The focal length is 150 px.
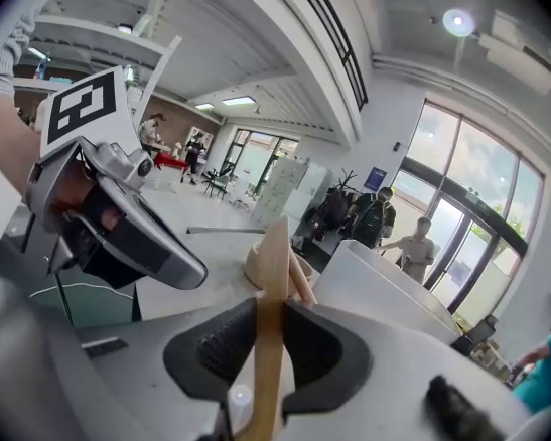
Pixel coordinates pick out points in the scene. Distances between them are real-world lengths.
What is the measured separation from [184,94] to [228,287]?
677.4cm

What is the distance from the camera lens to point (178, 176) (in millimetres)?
3276

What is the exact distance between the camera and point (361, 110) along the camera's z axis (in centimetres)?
290.3

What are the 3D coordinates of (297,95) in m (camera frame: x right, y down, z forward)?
(0.429, -2.359, 2.420)

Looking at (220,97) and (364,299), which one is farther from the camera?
(220,97)

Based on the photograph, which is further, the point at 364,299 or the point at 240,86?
the point at 240,86

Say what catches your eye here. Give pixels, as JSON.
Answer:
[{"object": "hanger", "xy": [274, 260]}]

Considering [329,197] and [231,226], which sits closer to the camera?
[329,197]

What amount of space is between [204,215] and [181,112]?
4928mm

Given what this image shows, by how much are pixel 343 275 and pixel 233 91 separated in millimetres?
4524

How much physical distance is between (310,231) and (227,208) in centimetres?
244.2

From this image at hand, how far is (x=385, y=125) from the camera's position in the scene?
262.8 centimetres

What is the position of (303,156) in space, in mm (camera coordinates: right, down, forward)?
(731, -1651, 3770)

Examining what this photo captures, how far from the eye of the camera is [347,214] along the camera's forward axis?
2568 mm

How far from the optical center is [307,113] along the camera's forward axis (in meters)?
3.007

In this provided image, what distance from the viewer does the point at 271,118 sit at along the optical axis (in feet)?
13.844

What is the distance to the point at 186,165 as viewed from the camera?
10.592ft

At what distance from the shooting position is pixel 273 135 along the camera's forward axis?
4.643 m
